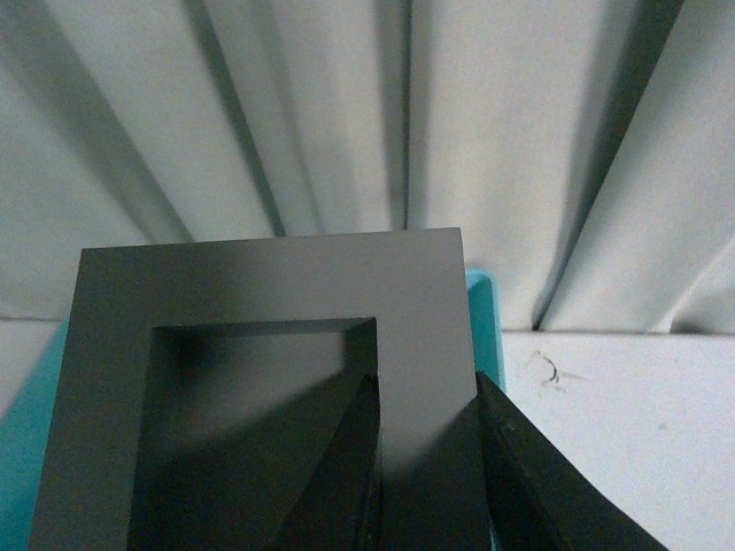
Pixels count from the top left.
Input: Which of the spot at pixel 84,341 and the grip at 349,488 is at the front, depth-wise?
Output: The grip at 349,488.
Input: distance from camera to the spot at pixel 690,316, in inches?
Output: 14.3 inches.
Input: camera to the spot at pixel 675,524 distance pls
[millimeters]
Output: 294 millimeters.
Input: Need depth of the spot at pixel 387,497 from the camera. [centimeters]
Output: 8.2 centimeters.
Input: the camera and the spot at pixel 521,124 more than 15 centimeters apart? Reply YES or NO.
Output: YES.
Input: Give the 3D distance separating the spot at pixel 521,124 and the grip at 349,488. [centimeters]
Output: 21.4 centimeters.
